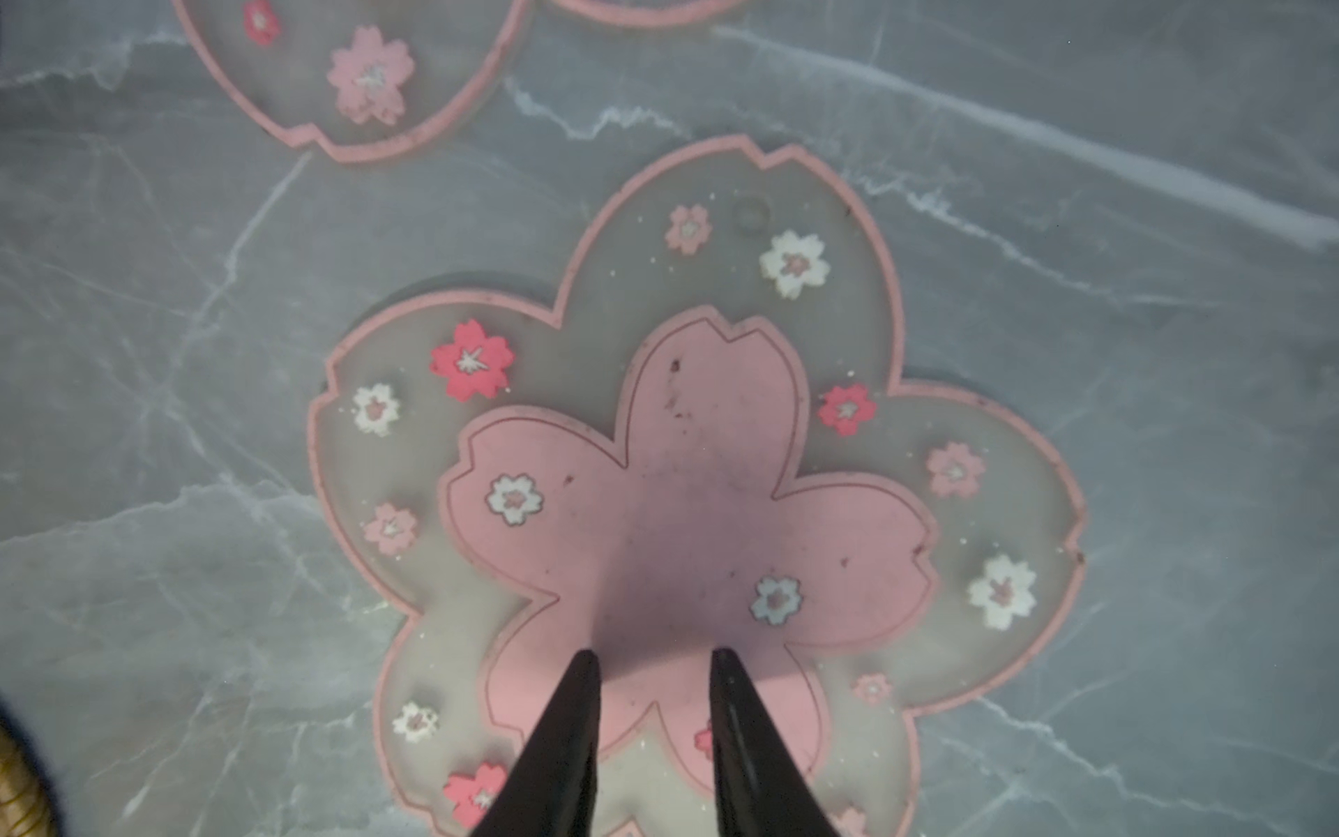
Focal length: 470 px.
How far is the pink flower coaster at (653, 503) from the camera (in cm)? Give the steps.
Physical size ≈ 14.6 cm
Edge pixels: (374, 717), (973, 393)
Size in pixels = √((973 - 374)² + (717 - 393)²) = 681 px
Depth = focal length × physical size / size in pixels = 470 × 14.6 / 681 = 10.1 cm
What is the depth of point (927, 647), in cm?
10.2
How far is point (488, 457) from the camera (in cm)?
9.8
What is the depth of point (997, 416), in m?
0.094
